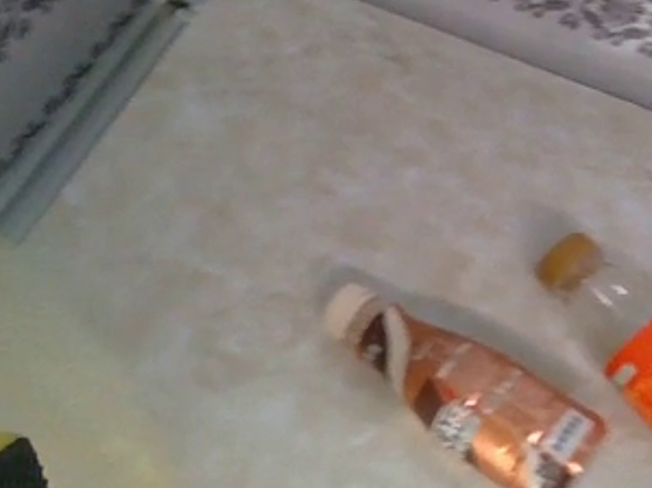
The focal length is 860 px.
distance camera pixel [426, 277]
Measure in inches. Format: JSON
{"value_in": 20.9}

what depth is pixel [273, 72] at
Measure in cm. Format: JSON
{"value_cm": 60.4}

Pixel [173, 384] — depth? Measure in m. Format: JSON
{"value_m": 0.493}

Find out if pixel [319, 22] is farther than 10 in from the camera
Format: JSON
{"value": true}

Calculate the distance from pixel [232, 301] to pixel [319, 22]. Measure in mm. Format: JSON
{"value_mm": 231}

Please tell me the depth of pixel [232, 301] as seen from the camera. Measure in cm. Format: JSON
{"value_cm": 51.8}

